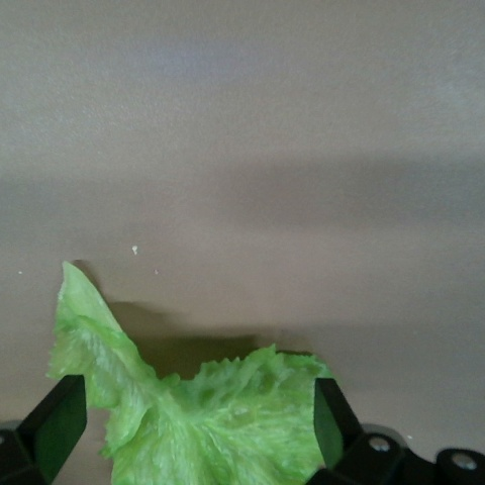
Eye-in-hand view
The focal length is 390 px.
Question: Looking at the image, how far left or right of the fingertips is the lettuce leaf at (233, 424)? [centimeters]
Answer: 1.4 centimeters to the right.

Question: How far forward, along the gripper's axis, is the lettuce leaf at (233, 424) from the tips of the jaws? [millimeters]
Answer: Roughly 27 millimeters.

